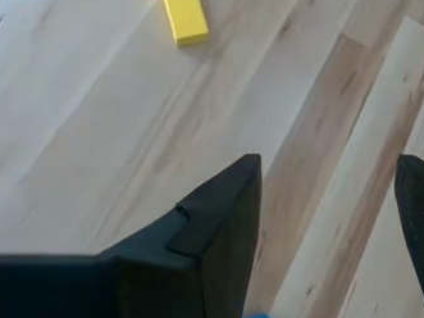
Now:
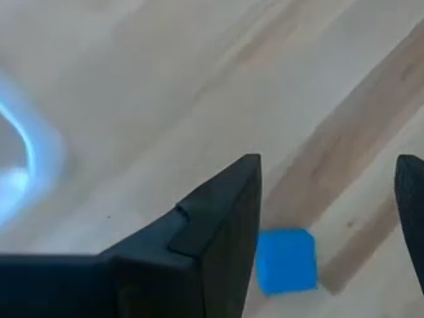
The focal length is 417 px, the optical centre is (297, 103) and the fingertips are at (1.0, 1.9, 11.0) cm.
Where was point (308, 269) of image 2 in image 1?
out of view
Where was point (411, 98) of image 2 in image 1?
[330, 148]
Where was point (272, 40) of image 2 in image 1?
[183, 140]
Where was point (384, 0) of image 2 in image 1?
[277, 70]
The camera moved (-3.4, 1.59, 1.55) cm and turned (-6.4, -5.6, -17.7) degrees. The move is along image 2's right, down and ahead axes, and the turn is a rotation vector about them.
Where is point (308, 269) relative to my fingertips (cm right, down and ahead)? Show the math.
In image 1: out of view, so can't triangulate
Depth ≈ 24.0 cm
Right of the camera = (x - centre x) × depth / focal length = (308 - 297) × 24.0 / 417 = 0.6 cm
Down from the camera = (y - centre y) × depth / focal length = (269 - 103) × 24.0 / 417 = 9.6 cm
From the fingertips = (right, down, depth) - fingertips = (0.6, 9.6, 24.0) - (1.0, 1.9, 11.0) = (-0.4, 7.7, 13.0) cm
Is that point where the fingertips would close? no
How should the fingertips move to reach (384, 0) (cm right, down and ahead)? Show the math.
In image 1: (277, 70)
Lens distortion: small
With the camera's turn undone = (277, 70) rotated by (6.4, 5.6, 17.7) degrees = (336, 25)
Disparity in x = 336 - 384 = -48 px
Pixels from centre = 336 - 297 = 39 px
Depth = (focal length × move right - pixels from centre × move ahead) / disparity = (417 × (-3.4) - 39 × 1.55) / (-48) = (-1417.8 - 60.45) / (-48) = -1478.25 / (-48) = 30.8 cm
Right of the camera = (x - centre x) × depth / focal length = (384 - 297) × 30.8 / 417 = 6.4 cm
Down from the camera = (y - centre y) × depth / focal length = (0 - 103) × 30.8 / 417 = -7.6 cm
From the fingertips = (right, down, depth) - fingertips = (6.4, -7.6, 30.8) - (1.0, 1.9, 11.0) = (5.4, -9.5, 19.8) cm
Is that point where the fingertips would close? no
